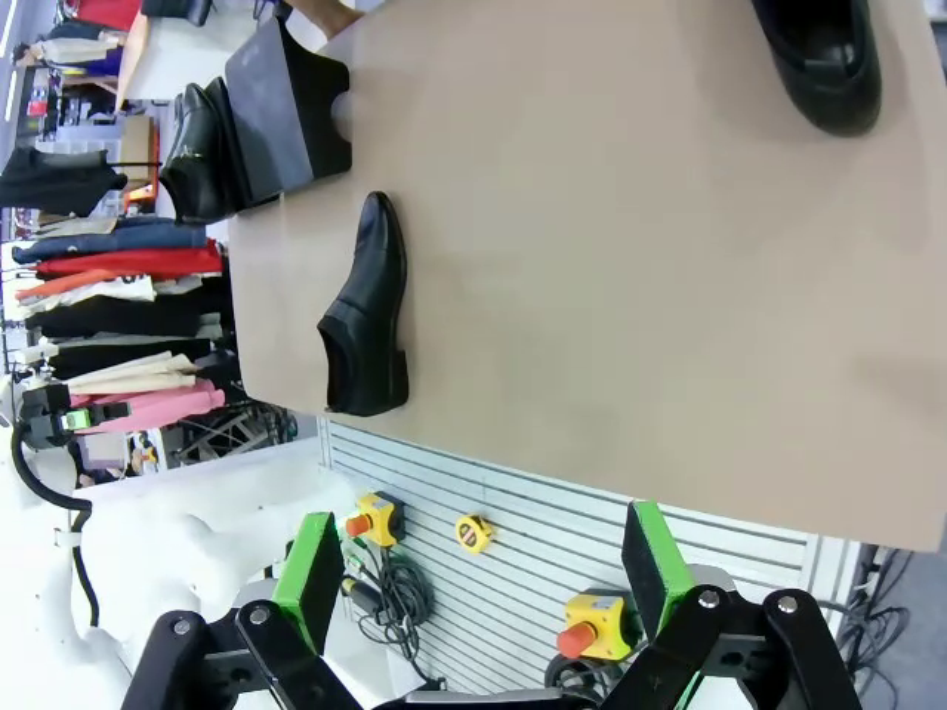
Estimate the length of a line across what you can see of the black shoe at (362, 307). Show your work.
Physical span ≈ 25.0 cm
Edge pixels: (361, 213), (364, 416)
Span in pixels = √((364 − 361)² + (416 − 213)²) = 203 px
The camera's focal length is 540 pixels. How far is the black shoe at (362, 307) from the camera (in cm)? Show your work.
Distance = focal length × physical span ÷ span in pixels = 540 × 25.0 ÷ 203 = 66.5 cm
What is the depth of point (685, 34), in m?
0.350
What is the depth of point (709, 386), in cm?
39.4
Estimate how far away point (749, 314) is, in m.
0.363
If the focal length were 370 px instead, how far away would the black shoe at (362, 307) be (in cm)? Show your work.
Distance = focal length × physical span ÷ span in pixels = 370 × 25.0 ÷ 203 = 45.6 cm
